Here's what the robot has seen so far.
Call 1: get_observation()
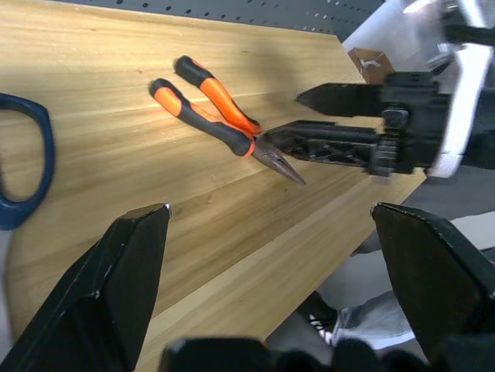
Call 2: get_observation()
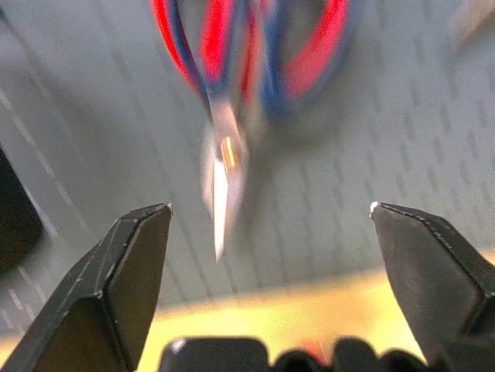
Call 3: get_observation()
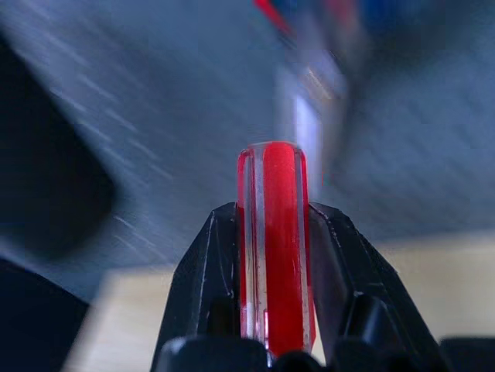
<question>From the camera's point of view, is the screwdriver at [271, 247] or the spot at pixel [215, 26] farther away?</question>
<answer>the spot at pixel [215, 26]</answer>
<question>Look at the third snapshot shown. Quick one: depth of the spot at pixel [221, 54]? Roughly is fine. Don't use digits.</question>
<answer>fifteen centimetres</answer>
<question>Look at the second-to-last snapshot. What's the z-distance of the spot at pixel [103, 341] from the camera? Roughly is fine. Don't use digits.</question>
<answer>six centimetres</answer>
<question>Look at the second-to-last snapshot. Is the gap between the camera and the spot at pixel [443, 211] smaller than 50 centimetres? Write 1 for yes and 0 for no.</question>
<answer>1</answer>
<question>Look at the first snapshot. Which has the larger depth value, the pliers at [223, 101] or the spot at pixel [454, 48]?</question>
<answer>the pliers at [223, 101]</answer>
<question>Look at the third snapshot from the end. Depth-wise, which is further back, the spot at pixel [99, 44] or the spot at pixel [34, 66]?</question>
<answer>the spot at pixel [99, 44]</answer>
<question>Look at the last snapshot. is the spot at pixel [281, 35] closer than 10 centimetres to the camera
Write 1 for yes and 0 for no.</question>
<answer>0</answer>
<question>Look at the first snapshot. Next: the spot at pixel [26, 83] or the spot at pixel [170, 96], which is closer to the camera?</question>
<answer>the spot at pixel [26, 83]</answer>
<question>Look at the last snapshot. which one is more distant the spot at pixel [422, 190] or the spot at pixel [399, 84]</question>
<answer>the spot at pixel [422, 190]</answer>
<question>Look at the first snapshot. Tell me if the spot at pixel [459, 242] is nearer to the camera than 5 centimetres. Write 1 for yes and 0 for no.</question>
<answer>0</answer>
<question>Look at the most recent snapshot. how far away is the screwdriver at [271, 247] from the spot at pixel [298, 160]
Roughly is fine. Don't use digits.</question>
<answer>three centimetres</answer>
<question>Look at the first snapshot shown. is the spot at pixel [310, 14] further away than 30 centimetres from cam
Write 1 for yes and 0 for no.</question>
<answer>1</answer>
